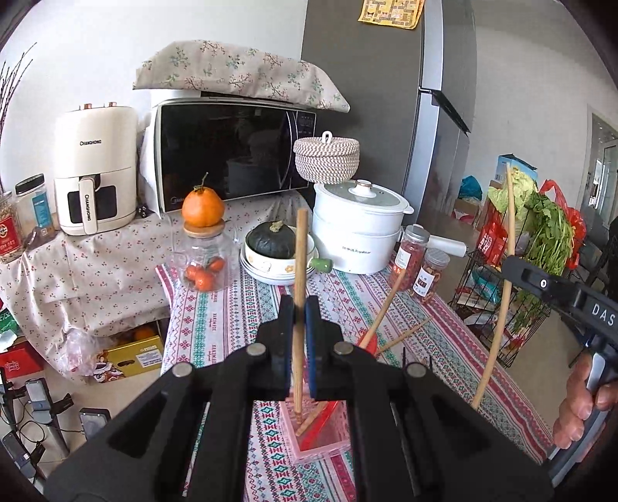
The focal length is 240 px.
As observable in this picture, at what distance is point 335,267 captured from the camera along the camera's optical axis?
1.814 ft

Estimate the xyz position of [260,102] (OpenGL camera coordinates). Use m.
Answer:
(-0.093, 0.348, -0.511)

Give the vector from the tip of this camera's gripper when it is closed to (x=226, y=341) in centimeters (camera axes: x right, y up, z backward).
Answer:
(-11.6, -12.6, -22.0)

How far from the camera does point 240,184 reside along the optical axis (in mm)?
593

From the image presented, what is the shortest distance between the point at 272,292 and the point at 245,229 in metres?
0.281

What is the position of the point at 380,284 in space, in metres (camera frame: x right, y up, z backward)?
(0.194, -0.098, -0.535)

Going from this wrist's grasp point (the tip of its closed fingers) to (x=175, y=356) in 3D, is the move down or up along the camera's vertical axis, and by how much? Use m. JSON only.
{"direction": "down", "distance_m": 0.142}

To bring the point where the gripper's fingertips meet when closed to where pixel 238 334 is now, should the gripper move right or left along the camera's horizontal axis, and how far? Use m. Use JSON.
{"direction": "left", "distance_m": 0.099}

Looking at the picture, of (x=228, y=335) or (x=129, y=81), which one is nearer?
(x=228, y=335)

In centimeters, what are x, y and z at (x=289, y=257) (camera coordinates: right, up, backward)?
(-1.9, -3.0, -48.1)

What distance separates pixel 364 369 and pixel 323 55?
103.2 centimetres

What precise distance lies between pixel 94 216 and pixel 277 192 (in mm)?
533

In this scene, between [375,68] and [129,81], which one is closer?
[129,81]

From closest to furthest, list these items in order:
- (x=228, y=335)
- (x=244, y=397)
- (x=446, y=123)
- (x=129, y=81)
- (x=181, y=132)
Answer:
1. (x=244, y=397)
2. (x=228, y=335)
3. (x=181, y=132)
4. (x=129, y=81)
5. (x=446, y=123)

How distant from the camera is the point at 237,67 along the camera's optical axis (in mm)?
411

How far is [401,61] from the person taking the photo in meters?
0.539

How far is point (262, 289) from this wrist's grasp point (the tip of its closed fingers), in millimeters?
362

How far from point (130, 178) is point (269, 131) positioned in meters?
0.373

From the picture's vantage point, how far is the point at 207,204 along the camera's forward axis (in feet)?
1.305

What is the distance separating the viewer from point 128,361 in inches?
18.53

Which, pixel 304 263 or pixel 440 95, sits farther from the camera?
pixel 440 95

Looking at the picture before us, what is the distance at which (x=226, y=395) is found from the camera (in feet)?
0.184

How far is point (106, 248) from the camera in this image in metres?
0.422

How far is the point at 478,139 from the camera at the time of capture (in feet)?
6.553

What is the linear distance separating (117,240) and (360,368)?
585mm

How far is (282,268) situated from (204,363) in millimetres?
231

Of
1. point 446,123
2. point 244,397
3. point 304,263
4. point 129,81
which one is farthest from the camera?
point 446,123
